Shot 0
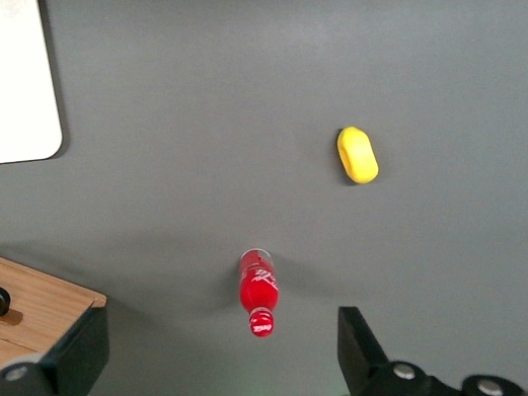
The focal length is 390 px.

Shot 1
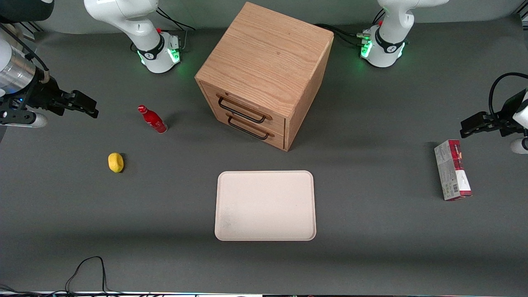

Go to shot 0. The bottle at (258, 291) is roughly 5.3 centimetres across.
